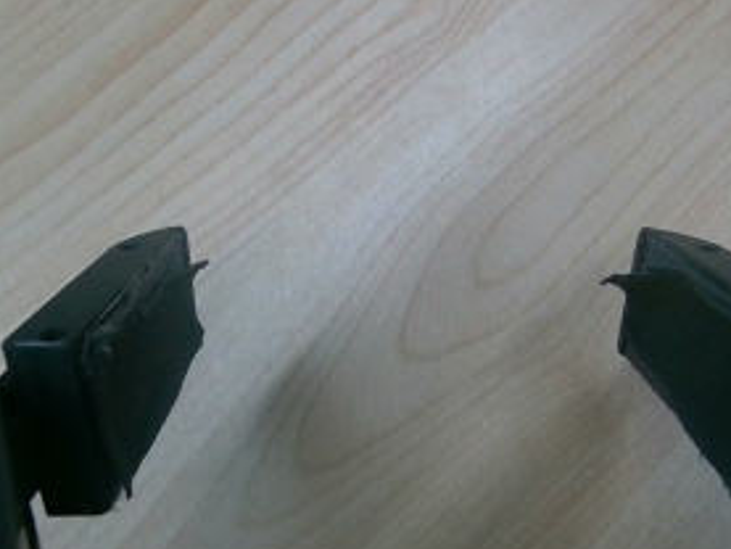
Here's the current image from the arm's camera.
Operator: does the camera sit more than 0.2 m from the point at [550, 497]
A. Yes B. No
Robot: B. No
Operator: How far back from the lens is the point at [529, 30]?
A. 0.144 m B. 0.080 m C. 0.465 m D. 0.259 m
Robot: A. 0.144 m
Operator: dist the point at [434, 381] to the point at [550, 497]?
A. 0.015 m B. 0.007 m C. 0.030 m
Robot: C. 0.030 m
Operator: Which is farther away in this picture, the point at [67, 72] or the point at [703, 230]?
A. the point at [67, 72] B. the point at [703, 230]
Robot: A. the point at [67, 72]
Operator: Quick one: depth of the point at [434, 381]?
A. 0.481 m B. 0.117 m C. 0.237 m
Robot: B. 0.117 m
